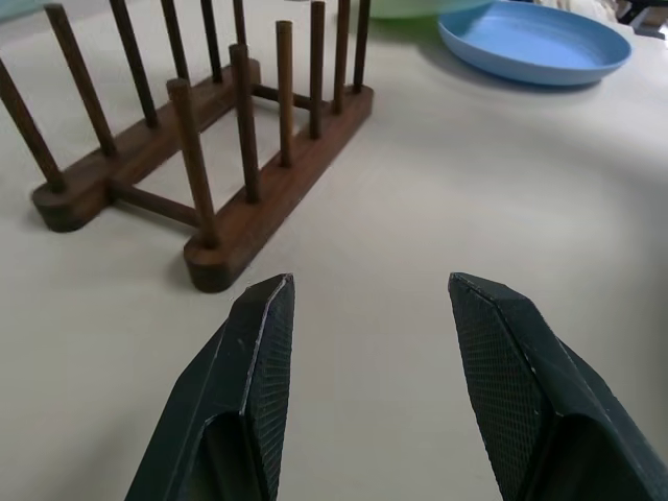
Looking through the camera, the surface at x=400, y=101 is about 13.4 inches away.
Looking through the camera, the surface at x=485, y=231 is about 9.3 inches away.
Looking through the camera, the surface at x=509, y=241 is about 9.1 inches away.
Looking through the camera, the surface at x=520, y=346 is about 2.7 inches away.
Looking through the camera, the surface at x=285, y=215 is about 9.1 inches away.
Looking through the camera, the surface at x=487, y=233 is about 9.3 inches away.
Between the surface at x=400, y=101 and the surface at x=285, y=215, the distance is 6.8 inches.
As the crow flies, the surface at x=509, y=241 to the surface at x=568, y=372 is 7.1 inches.
